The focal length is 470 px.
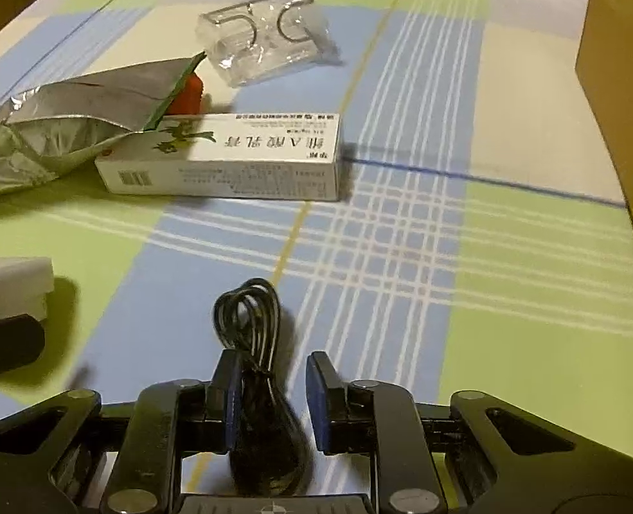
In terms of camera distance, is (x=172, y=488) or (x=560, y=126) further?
(x=560, y=126)

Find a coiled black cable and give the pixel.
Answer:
(255, 311)

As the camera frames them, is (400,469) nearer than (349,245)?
Yes

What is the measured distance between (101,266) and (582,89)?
0.294 metres

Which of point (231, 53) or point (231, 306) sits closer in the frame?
point (231, 306)

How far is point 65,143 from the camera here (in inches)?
7.93

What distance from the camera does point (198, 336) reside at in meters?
0.183

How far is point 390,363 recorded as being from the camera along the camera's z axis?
172 millimetres

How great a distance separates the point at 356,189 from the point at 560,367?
119 millimetres

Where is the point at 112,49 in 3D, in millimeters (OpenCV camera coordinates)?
(-157, -163, 329)

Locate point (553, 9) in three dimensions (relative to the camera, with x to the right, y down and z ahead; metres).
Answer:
(0.197, -0.196, 0.320)

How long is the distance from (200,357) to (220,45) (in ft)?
0.664

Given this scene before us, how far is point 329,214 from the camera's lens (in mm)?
214

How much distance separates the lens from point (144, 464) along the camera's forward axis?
6.4cm

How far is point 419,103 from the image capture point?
0.841 ft

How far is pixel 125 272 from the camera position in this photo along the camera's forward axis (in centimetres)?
20.4

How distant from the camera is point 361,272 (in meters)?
0.196

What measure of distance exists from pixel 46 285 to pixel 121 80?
10.5 cm
